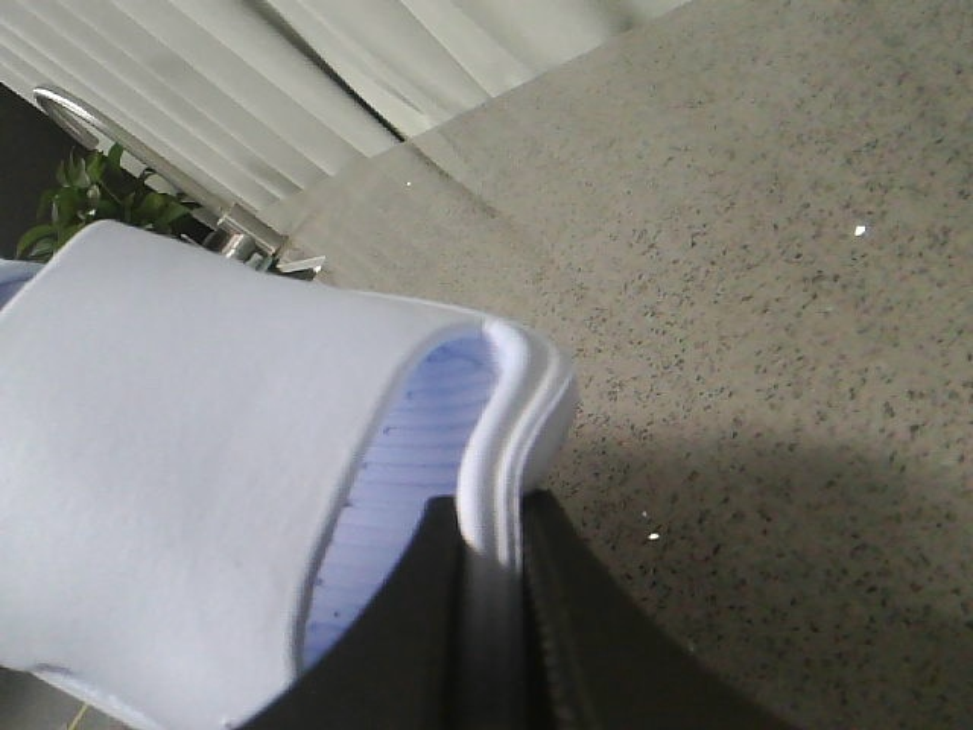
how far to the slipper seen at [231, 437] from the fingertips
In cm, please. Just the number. 5.0
